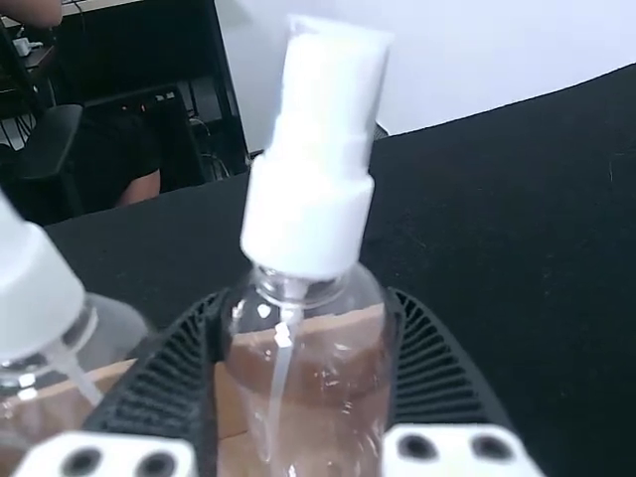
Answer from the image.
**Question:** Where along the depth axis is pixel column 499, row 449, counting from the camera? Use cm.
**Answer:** roughly 7.5 centimeters

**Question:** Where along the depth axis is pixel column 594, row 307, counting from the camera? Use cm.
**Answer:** roughly 18.5 centimeters

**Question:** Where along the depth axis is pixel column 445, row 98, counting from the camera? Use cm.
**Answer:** roughly 69.6 centimeters

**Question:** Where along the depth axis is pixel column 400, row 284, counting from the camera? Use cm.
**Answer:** roughly 20.9 centimeters

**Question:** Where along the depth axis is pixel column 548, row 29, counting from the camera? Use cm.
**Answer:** roughly 47.1 centimeters

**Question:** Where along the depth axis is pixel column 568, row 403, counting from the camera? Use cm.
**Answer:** roughly 15.9 centimeters

